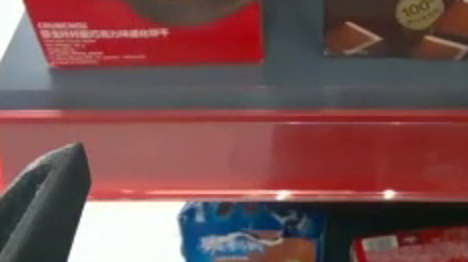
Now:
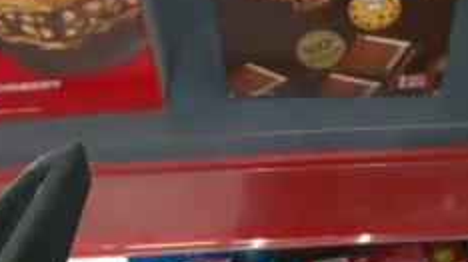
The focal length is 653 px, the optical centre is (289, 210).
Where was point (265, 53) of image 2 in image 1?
[365, 12]
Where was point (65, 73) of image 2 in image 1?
[174, 21]
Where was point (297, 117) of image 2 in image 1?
[389, 74]
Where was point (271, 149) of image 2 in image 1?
[363, 103]
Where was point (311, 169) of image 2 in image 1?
[402, 123]
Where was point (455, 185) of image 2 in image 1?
out of view
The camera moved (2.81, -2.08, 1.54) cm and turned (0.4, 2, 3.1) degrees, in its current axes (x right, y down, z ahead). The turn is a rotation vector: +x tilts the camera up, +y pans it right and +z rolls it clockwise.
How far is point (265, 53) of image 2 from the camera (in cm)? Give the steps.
Match in image 1: (365, 12)
Lens distortion: small
Without the rotation = (365, 12) rotated by (-0.4, -2, -3.1) degrees = (331, 14)
Shift in x = 331 - 265 = 66 px
Pixels from centre = 331 - 289 = 42 px
Depth = (focal length * move right - pixels from centre * move ahead) / shift = (653 * 2.81 - 42 * 1.54) / 66 = (1834.93 - 64.68) / 66 = 1770.25 / 66 = 26.8 cm
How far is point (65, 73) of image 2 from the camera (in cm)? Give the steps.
Match in image 1: (174, 21)
Lens distortion: small
Without the rotation = (174, 21) rotated by (-0.4, -2, -3.1) degrees = (141, 32)
Shift in x = 141 - 65 = 76 px
Pixels from centre = 141 - 289 = -148 px
Depth = (focal length * move right - pixels from centre * move ahead) / shift = (653 * 2.81 - (-148) * 1.54) / 76 = (1834.93 - (-227.92)) / 76 = 2062.85 / 76 = 27.1 cm
